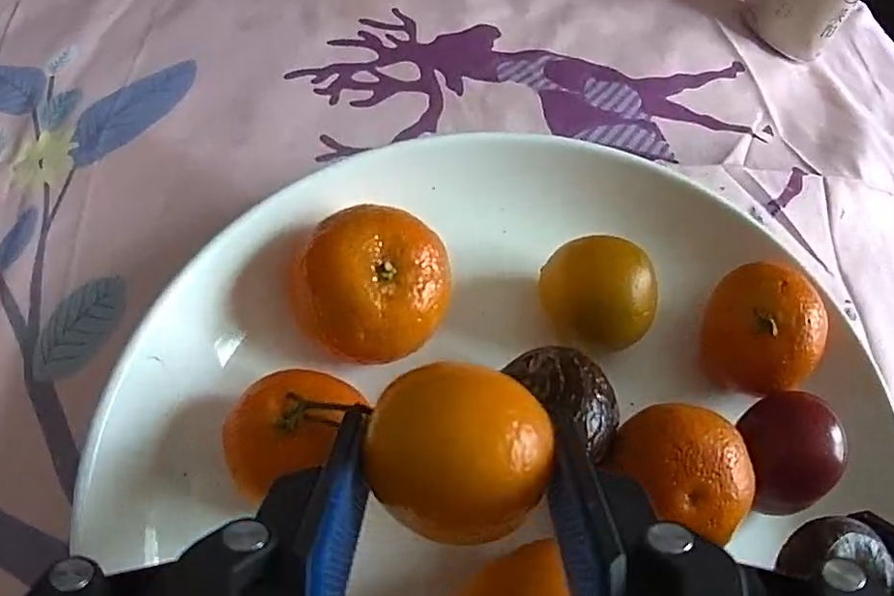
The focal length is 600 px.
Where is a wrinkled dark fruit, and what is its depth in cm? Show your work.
Pixel: (566, 389)
Opposite edges: (532, 350), (616, 434)
Span in pixels = √((616 - 532)² + (434 - 350)²) = 119 px
Real span ≈ 3.2 cm
Depth = focal length · real span / span in pixels = 600 · 3.2 / 119 = 16.1 cm
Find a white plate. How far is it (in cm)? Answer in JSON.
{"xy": [145, 394], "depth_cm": 13.5}
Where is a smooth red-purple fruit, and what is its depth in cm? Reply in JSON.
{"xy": [792, 449], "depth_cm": 14.6}
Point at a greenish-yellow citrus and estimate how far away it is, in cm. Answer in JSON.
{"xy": [597, 290], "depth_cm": 16.8}
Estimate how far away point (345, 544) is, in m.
0.093
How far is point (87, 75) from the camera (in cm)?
22.1
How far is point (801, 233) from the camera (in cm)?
23.7
